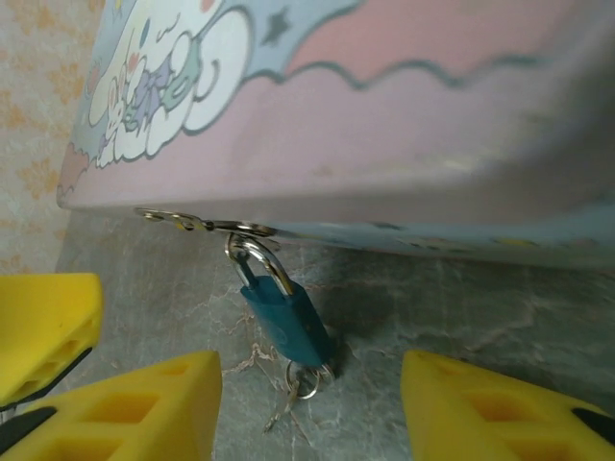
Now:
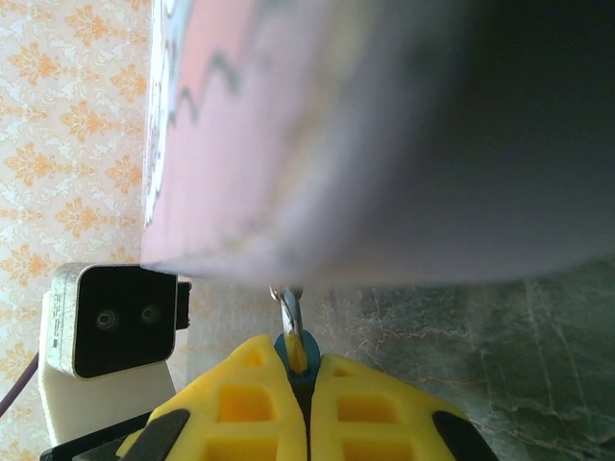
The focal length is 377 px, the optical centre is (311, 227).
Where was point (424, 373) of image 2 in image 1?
[340, 317]
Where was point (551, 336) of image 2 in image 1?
[451, 278]
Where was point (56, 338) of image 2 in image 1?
out of view
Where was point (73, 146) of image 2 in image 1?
out of view
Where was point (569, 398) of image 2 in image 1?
[458, 321]
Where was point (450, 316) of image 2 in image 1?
[372, 268]
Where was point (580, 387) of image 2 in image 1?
[467, 312]
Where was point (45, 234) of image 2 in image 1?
out of view
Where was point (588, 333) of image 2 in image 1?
[478, 273]
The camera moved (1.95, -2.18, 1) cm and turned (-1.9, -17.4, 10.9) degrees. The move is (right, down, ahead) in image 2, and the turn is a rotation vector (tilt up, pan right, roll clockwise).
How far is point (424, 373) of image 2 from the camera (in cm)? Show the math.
Same point in image 1: (340, 317)
Lens distortion: small
With the camera's turn undone = (340, 317) rotated by (1.9, 17.4, -10.9) degrees = (478, 291)
Shift in y = 291 - 373 = -82 px
Pixels from centre = 291 - 227 = 64 px
Depth = (focal length · move down - pixels from centre · move ahead) / shift = (377 · (-2.18) - 64 · 1) / (-82) = (-821.86 - 64) / (-82) = -885.86 / (-82) = 10.8 cm
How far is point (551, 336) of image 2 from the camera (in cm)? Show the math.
Same point in image 1: (451, 278)
Lens distortion: small
With the camera's turn undone = (451, 278) rotated by (1.9, 17.4, -10.9) degrees = (610, 229)
Shift in y = 229 - 336 = -107 px
Pixels from centre = 229 - 227 = 2 px
Depth = (focal length · move down - pixels from centre · move ahead) / shift = (377 · (-2.18) - 2 · 1) / (-107) = (-821.86 - 2) / (-107) = -823.86 / (-107) = 7.7 cm
